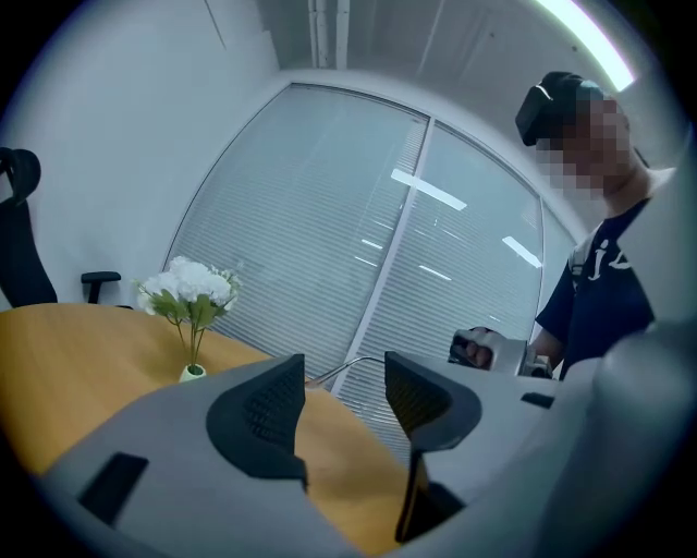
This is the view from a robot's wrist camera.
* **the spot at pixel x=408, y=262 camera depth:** 27.5 inches
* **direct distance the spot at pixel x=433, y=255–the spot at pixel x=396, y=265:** 7.7 inches
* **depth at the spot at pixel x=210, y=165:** 26.7 inches
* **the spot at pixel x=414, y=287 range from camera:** 27.2 inches
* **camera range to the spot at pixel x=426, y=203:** 28.8 inches
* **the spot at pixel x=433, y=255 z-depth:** 28.0 inches
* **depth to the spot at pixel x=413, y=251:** 27.8 inches
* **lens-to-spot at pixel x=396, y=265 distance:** 27.3 inches
